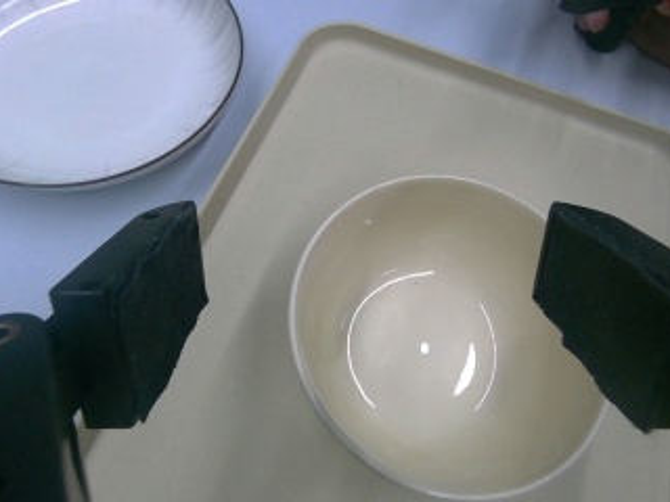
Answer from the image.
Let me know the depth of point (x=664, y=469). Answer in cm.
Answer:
It's roughly 20.8 cm from the lens.
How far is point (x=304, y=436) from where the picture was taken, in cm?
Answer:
20.5 cm from the camera.
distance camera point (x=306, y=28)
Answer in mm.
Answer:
Roughly 314 mm.
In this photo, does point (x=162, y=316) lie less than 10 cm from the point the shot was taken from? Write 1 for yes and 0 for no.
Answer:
1
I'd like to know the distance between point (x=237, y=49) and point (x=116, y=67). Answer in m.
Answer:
Just about 0.082 m.
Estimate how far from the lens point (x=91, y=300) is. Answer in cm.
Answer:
That's 6.7 cm.
